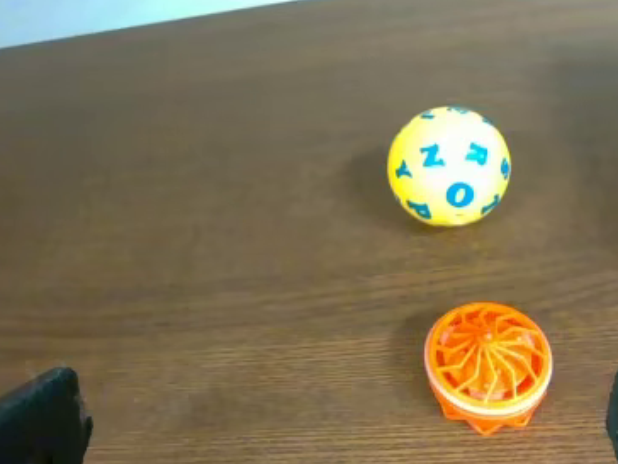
<question>If I pad the canvas so the orange ribbed toy ends up centred, which side needs the extra padding, left or right?</question>
<answer>right</answer>
<question>If objects in the photo were listed from top to bottom, which of the yellow ball or the orange ribbed toy would come later?</question>
<answer>the orange ribbed toy</answer>
<question>If the gripper's lateral error is its position minus the yellow ball's, with rightward positive in the camera view, is that error positive or negative?</question>
<answer>negative</answer>
<question>Between the yellow ball and the image centre, which has the smaller pixel x-coordinate, the object or the centre?</question>
<answer>the centre</answer>
<question>With columns numbered from the right edge, is the column shift that would bring the orange ribbed toy to the centre positive or negative?</question>
<answer>positive</answer>
